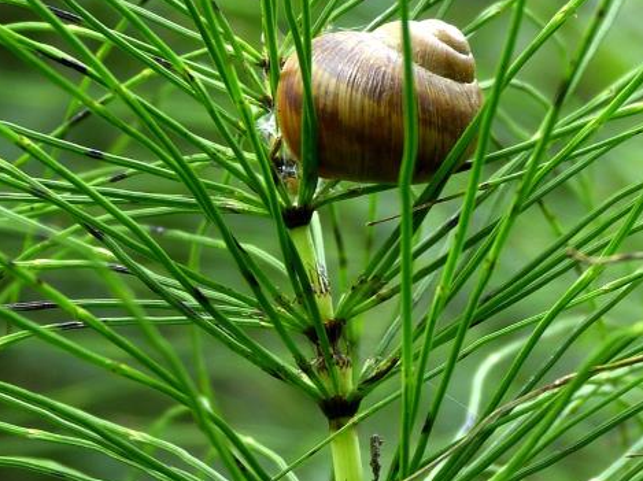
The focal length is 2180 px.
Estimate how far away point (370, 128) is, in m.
0.393
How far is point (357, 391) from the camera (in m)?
0.414
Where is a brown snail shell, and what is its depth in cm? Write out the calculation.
Position in the image: (380, 99)
Endpoints: (278, 125), (476, 74)
Size in pixels = sqrt((476 - 278)**2 + (125 - 74)**2) = 204 px
Real size ~ 3.7 cm
Depth = focal length * real size / size in pixels = 2180 * 3.7 / 204 = 39.5 cm
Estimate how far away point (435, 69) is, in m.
0.405
